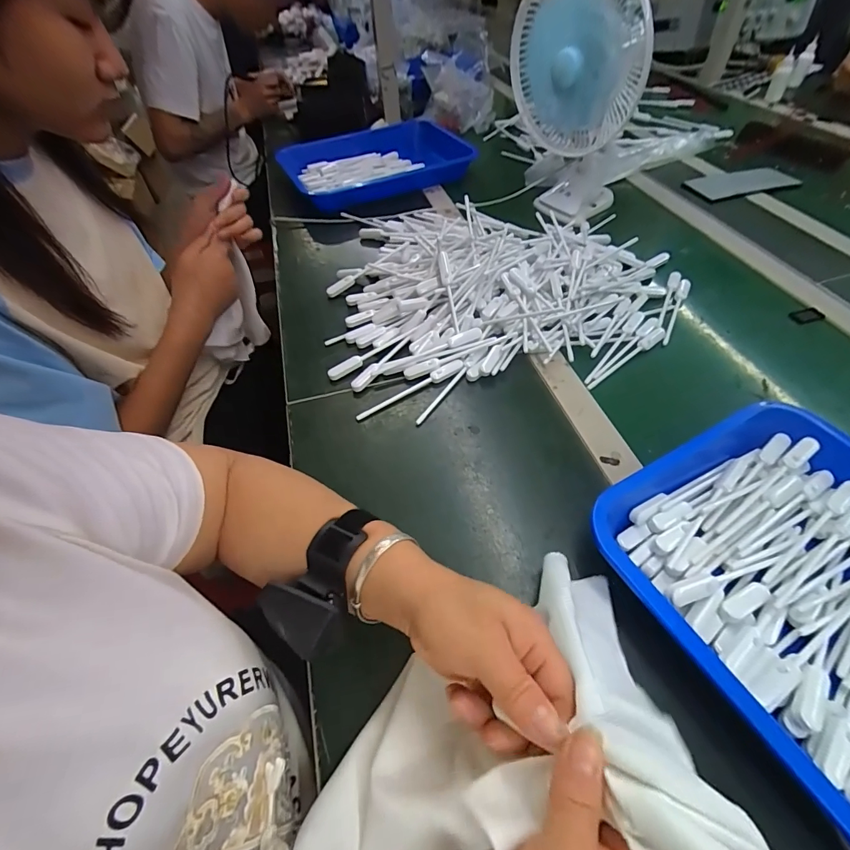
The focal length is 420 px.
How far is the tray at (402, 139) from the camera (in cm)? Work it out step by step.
Opposite edges: (293, 184), (473, 146)
Real size ≈ 38.1 cm
Size in the image = √((473 - 293)² + (184 - 146)²) = 184 px
Distance from the camera = focal length · real size / size in the image = 420 · 38.1 / 184 = 87.0 cm
